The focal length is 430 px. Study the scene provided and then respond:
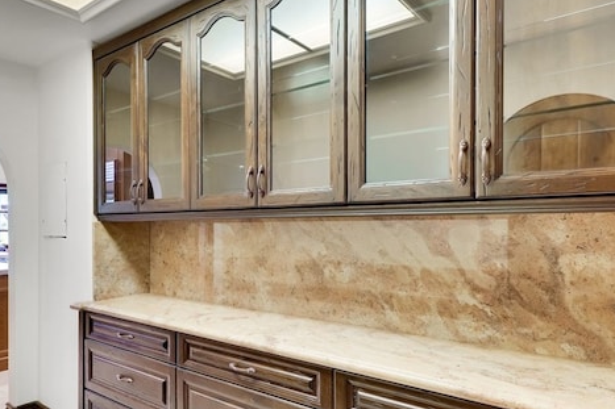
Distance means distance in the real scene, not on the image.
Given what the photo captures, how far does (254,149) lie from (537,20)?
1119 mm

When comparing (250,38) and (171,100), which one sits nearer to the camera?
(250,38)

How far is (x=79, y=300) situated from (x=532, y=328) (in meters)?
2.52

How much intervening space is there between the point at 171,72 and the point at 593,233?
2.04 metres

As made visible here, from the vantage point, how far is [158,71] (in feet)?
7.75

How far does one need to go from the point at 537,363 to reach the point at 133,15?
2.48 m

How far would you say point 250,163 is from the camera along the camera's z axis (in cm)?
188

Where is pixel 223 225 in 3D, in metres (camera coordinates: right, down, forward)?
(-0.50, 0.13, 2.52)

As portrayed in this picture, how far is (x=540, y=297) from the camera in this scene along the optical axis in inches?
61.0

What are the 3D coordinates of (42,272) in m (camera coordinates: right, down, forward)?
(-1.86, 0.48, 2.95)

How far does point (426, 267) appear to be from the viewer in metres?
1.80

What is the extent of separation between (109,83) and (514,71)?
7.41ft

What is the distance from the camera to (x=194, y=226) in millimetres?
2678

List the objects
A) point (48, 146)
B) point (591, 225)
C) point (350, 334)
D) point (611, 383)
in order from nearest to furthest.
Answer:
point (611, 383)
point (591, 225)
point (350, 334)
point (48, 146)

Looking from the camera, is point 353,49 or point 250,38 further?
point 250,38

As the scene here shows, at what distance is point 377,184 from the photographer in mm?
1525

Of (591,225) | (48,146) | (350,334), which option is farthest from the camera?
(48,146)

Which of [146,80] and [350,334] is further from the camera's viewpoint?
[146,80]

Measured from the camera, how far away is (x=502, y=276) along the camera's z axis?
162cm

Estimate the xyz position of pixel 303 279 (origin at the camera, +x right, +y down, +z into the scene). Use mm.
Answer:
(-21, 388, 2178)

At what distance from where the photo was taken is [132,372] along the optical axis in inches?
87.5

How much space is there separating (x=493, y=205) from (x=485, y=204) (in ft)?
0.08

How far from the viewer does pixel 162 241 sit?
2.86 metres
